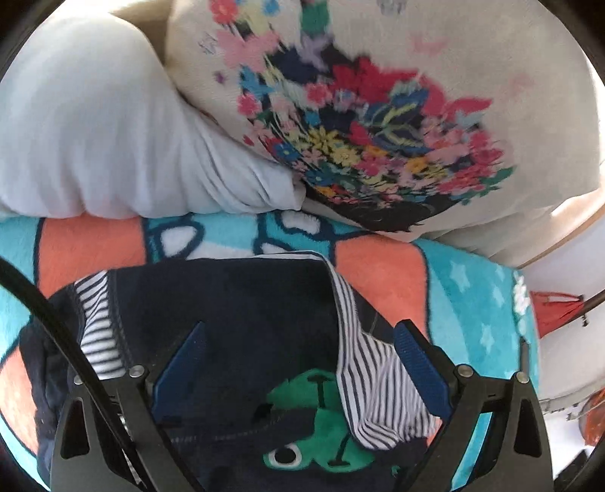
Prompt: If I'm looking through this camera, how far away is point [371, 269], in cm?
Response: 22.7 centimetres.

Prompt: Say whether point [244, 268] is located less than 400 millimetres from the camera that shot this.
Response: Yes.

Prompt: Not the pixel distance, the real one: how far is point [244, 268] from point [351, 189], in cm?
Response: 9.1 centimetres.

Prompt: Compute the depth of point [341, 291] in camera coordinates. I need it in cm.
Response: 16.9 centimetres.

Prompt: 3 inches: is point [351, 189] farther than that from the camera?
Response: Yes.

